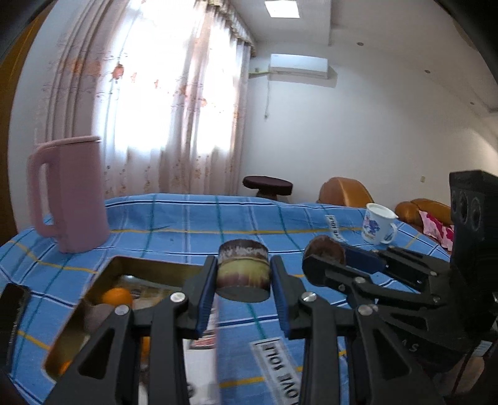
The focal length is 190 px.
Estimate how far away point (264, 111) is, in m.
2.372
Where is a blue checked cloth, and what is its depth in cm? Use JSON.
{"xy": [175, 228], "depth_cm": 39.7}
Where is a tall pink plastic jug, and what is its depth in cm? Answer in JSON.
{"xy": [80, 228], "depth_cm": 25.6}
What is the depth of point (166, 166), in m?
1.329
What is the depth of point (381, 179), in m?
2.111
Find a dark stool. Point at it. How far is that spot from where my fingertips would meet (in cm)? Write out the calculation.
Where the fingertips would meet: pixel (243, 262), depth ≈ 13.1 cm
Dark stool: pixel (268, 187), depth ≈ 211.2 cm
Ahead = object depth - fingertip depth = 211.2 - 13.1 = 198.1 cm
Right of the fingertips ≈ 28.4 cm
Down from the fingertips ≈ -32.0 cm
Total distance = sqrt(ahead^2 + right^2 + down^2) = sqrt(198.1^2 + 28.4^2 + (-32.0)^2) = 202.7 cm
